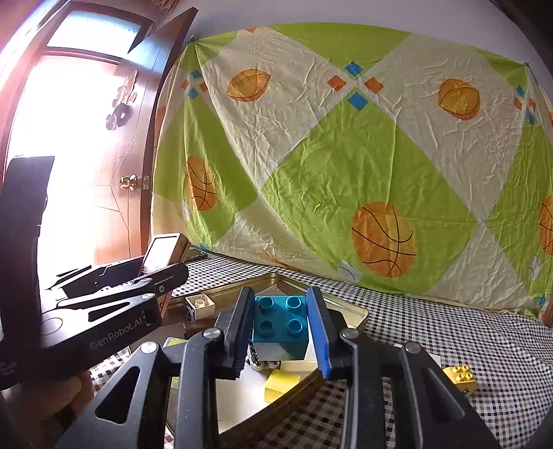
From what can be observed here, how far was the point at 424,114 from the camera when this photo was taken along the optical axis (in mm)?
326

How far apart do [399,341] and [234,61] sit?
0.812 meters

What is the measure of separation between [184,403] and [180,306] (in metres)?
0.253

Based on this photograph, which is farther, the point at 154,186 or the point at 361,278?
the point at 154,186

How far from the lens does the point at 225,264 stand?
1.792ft

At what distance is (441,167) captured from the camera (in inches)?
13.12

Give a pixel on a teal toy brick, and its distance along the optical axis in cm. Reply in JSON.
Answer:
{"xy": [280, 325], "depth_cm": 10.3}

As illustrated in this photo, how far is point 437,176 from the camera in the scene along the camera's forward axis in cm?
34.1

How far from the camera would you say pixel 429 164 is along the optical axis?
34.5 centimetres

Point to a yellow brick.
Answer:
(458, 376)

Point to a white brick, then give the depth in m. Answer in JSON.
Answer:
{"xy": [199, 306], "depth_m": 0.258}

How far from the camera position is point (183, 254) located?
17.1 centimetres

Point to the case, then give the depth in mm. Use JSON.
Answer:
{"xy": [162, 256], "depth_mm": 162}

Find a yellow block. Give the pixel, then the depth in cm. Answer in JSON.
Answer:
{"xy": [282, 382], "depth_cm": 16.6}

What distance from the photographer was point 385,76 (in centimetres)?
34.1

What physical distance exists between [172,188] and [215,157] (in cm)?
21.0

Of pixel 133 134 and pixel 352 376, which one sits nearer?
pixel 352 376

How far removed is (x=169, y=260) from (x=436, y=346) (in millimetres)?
390

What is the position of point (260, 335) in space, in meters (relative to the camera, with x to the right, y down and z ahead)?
(-0.010, 0.050, 0.100)

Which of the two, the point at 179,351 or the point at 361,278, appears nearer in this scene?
the point at 179,351

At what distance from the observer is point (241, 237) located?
57.0 centimetres

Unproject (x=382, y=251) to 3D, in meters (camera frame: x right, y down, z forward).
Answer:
(0.220, 0.028, 0.413)
